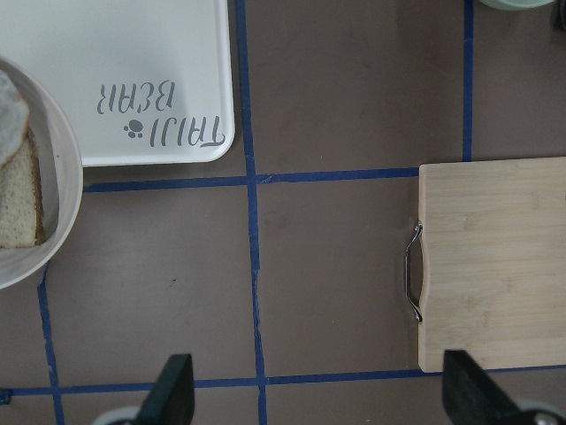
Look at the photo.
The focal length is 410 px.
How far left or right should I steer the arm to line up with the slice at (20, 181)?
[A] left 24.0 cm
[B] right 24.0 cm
[A] left 24.0 cm
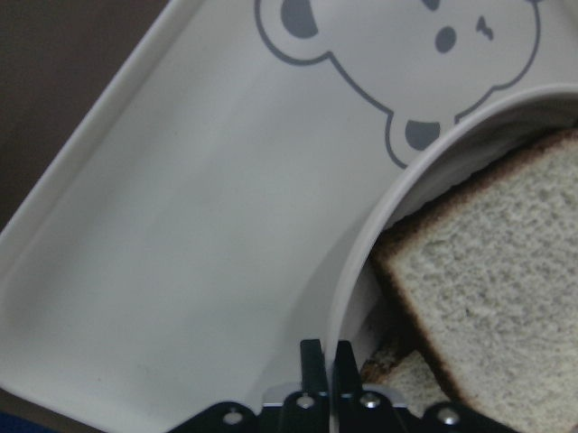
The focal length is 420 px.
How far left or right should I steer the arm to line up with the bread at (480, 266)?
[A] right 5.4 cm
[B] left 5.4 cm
[A] right 5.4 cm
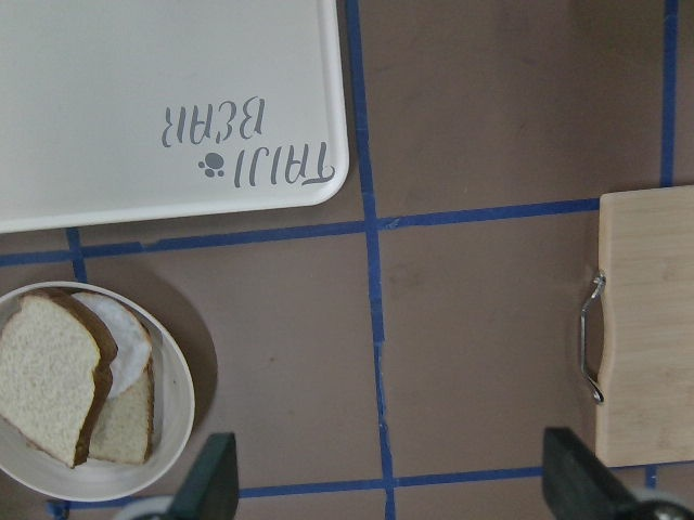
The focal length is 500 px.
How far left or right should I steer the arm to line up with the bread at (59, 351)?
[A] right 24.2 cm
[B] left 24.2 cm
[B] left 24.2 cm
